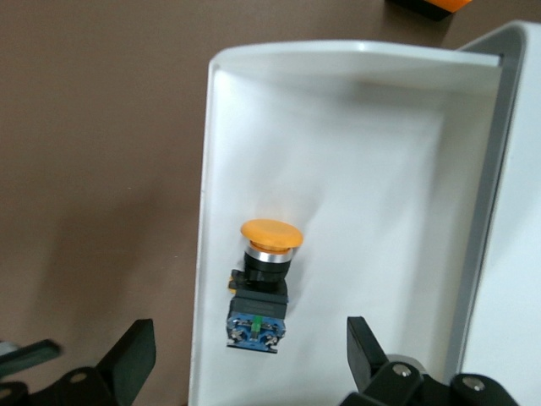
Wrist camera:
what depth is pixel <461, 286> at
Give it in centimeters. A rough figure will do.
16 cm
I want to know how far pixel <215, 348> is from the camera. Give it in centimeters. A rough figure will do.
21 cm
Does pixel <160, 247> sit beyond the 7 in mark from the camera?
yep
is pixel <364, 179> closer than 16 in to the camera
yep
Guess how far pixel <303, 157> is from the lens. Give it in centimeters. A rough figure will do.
20 cm
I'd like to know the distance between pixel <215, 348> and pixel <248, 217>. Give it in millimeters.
90 mm
